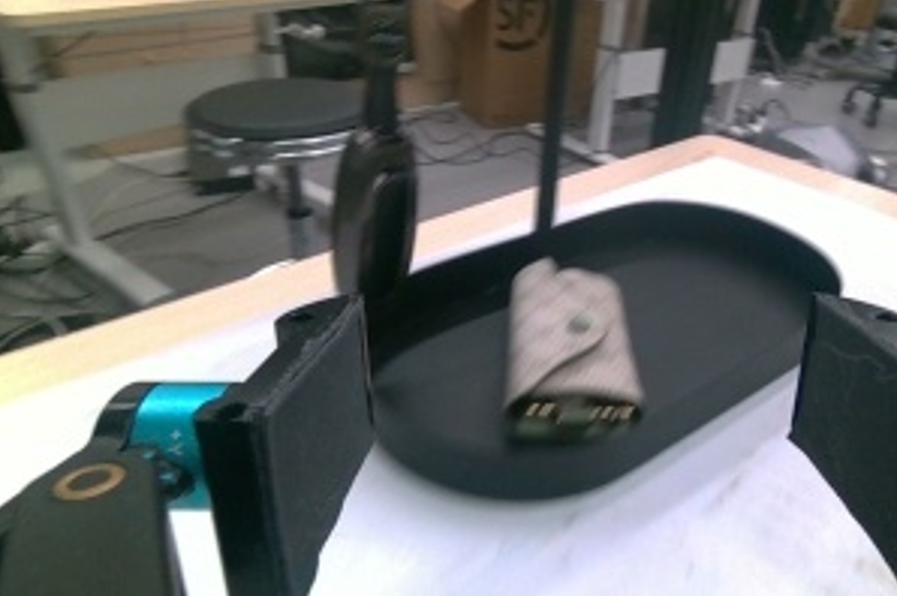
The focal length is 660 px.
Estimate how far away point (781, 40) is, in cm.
381.6
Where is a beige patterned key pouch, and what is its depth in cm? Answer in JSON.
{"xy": [573, 389], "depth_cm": 28.5}
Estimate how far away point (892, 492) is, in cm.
8.3
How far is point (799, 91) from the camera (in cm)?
360.0
